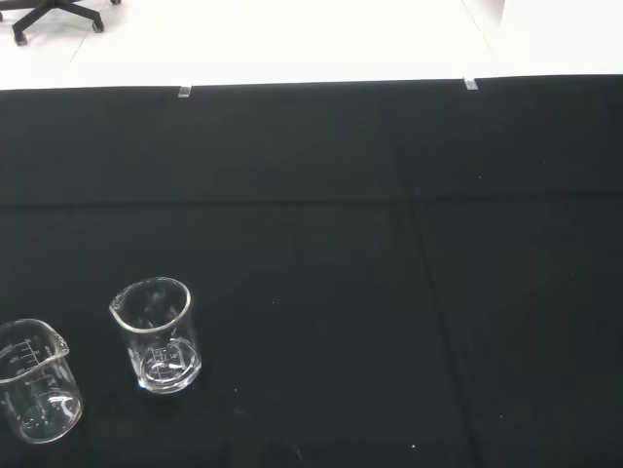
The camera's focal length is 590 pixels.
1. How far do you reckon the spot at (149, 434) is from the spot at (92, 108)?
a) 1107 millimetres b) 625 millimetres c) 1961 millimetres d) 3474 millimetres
b
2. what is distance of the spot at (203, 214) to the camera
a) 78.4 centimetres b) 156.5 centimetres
a
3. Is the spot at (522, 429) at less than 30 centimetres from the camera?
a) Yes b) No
b
